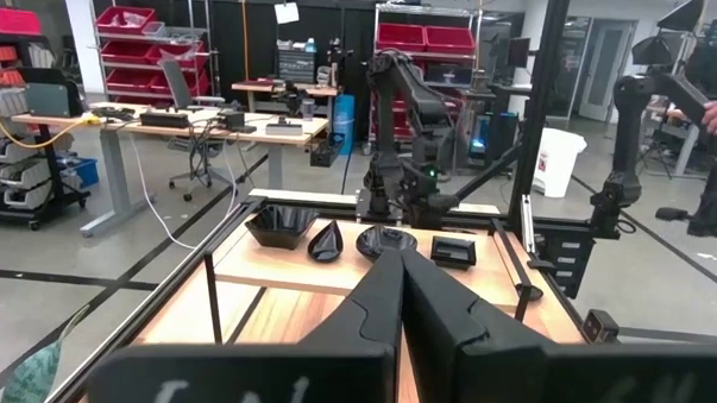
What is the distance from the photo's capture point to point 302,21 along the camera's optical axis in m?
3.774

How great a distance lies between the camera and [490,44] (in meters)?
3.692

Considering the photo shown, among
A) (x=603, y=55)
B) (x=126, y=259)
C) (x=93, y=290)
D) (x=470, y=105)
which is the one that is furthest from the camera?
(x=603, y=55)

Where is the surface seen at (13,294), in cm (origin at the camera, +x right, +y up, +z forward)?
(-171.0, -46.1, 193.4)

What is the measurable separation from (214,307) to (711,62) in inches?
202.22

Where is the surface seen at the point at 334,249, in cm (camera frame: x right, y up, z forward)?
(-3.3, -6.7, 54.5)

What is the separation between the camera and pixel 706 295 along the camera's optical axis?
2.198m

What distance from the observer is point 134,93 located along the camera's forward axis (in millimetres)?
3729

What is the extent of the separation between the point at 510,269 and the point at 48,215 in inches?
123.07

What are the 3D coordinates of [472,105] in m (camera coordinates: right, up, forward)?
(1.098, 0.925, 3.672)

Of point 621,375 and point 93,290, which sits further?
point 93,290

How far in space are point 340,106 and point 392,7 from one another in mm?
1052

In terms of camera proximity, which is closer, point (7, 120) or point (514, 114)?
point (7, 120)

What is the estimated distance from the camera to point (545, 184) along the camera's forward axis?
3.484 meters

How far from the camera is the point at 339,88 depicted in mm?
3784

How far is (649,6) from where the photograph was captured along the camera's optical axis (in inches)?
177.47

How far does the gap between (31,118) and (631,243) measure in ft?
13.350

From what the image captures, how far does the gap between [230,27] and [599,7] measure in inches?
168.66

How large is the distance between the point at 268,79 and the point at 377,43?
1156 millimetres

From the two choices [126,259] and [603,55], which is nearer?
[126,259]

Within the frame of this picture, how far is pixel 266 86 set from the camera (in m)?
3.581

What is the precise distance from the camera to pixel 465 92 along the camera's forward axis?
142.04 inches

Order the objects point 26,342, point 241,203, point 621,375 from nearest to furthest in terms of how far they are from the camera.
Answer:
point 621,375 < point 241,203 < point 26,342
